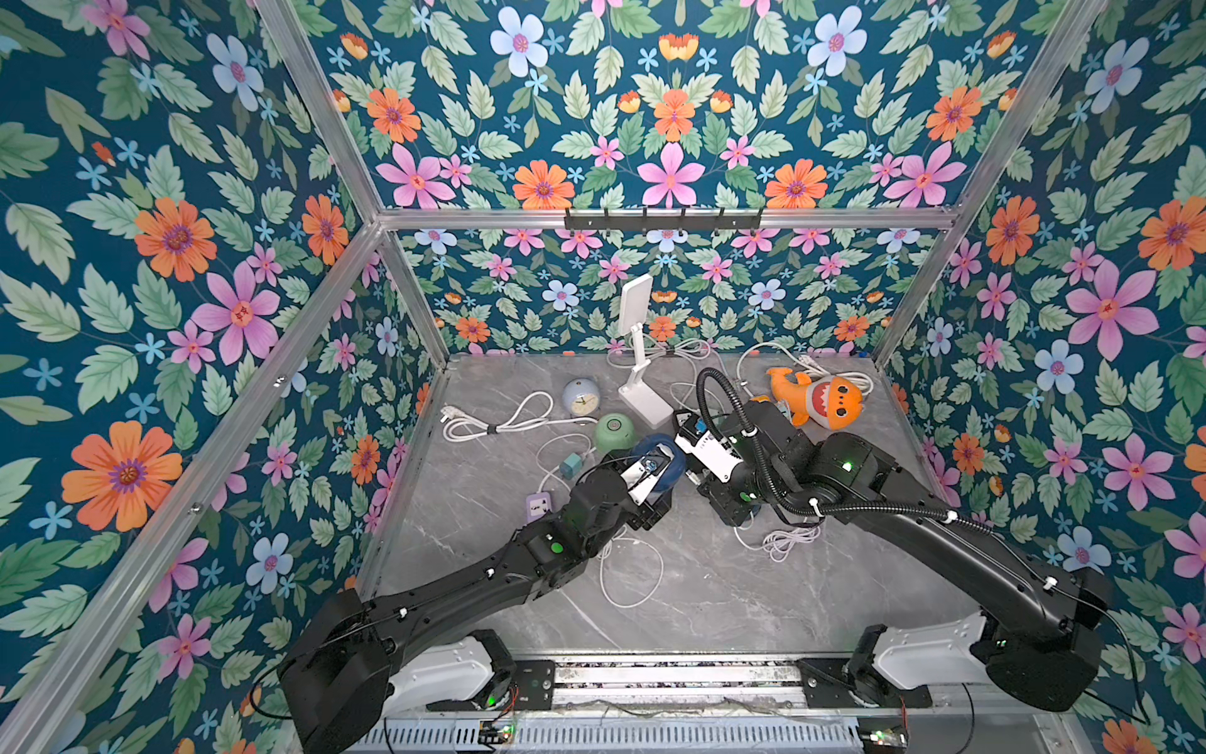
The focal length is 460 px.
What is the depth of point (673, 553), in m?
0.894
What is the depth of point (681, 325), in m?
1.192
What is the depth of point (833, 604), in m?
0.839
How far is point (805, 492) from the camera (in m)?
0.470
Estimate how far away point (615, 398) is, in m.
1.138
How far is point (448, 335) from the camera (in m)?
1.219
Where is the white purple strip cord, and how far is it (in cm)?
(534, 410), 111.6 cm
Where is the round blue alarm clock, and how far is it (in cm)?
(581, 396), 104.3 cm
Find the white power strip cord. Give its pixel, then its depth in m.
(809, 364), 1.179 m
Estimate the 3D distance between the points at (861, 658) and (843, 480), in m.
0.378
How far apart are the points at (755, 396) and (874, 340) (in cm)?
39.8
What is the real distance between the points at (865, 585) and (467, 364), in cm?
104.8
